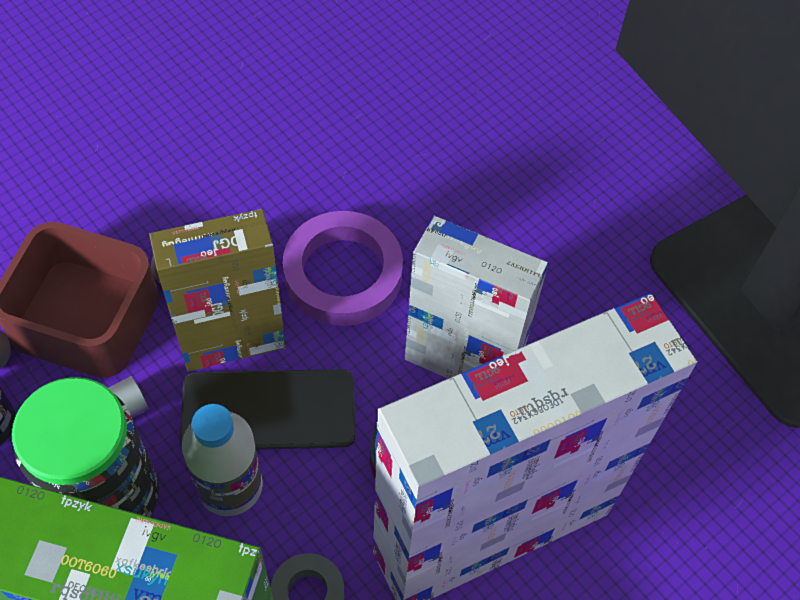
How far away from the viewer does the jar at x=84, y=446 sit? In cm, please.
Around 81.3 centimetres.
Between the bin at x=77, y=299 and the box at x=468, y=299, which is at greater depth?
The bin.
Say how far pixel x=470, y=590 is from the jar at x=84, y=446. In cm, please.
Around 33.2 centimetres.
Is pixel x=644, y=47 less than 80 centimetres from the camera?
Nope.
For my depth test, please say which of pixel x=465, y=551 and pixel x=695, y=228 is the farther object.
Pixel x=695, y=228.
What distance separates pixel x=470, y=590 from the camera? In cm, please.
Around 92.0 centimetres.
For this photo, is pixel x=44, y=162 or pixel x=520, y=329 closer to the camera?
Pixel x=520, y=329.
